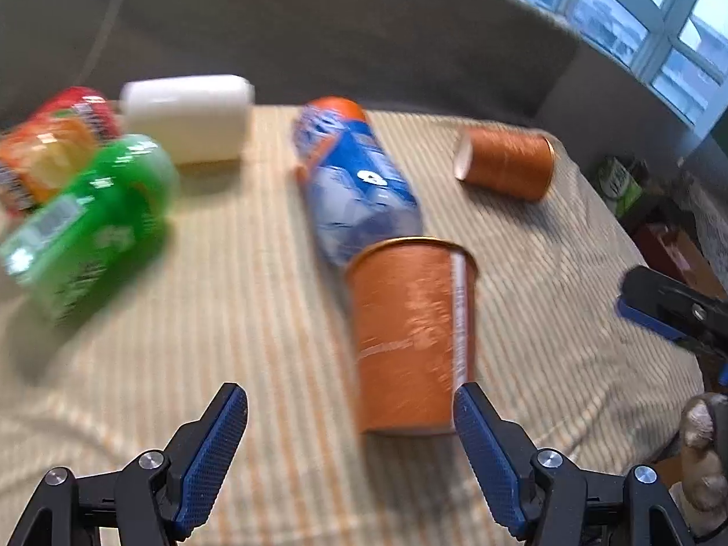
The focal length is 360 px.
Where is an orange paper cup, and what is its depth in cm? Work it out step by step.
Pixel: (413, 284)
Edge pixels: (354, 335), (474, 335)
Span in the image = 474 - 354 = 120 px
Real span ≈ 5.5 cm
Distance = focal length · real span / span in the image = 360 · 5.5 / 120 = 16.5 cm
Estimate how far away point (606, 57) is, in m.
0.383
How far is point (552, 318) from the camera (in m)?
0.248
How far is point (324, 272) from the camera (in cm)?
22.7
